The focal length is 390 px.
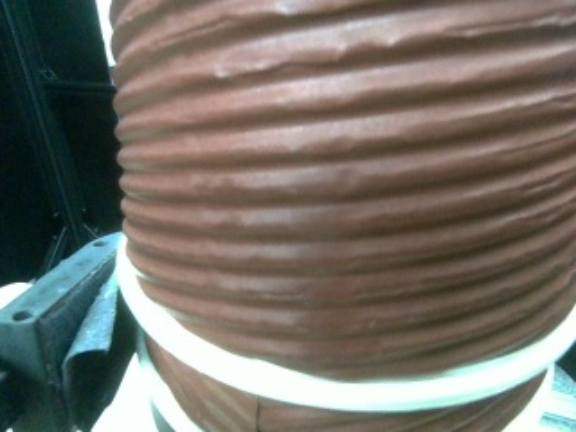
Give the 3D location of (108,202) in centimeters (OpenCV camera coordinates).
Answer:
(-61.9, -4.7, 136.8)

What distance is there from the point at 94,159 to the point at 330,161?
1426 millimetres

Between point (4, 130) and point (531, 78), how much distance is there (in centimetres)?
145.4

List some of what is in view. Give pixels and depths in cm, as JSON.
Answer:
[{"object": "cups", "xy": [350, 224], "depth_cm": 4.2}]

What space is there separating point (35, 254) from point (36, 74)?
1.945ft

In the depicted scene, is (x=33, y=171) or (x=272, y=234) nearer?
(x=272, y=234)

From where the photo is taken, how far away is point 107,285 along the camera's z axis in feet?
0.247

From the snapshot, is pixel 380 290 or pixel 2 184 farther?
pixel 2 184

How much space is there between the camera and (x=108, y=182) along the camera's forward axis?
1.331 meters

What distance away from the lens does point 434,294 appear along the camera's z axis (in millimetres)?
45

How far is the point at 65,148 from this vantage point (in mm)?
1295

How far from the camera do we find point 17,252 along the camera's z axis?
1.297 metres

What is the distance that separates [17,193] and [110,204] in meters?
0.271

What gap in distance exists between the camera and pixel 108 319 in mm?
69

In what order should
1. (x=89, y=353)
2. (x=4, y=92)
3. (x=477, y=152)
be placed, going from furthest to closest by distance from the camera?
(x=4, y=92) → (x=89, y=353) → (x=477, y=152)

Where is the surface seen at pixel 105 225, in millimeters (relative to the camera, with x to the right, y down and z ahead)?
(-656, 36, 1422)

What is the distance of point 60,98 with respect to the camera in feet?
4.021

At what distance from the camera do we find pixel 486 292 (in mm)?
45
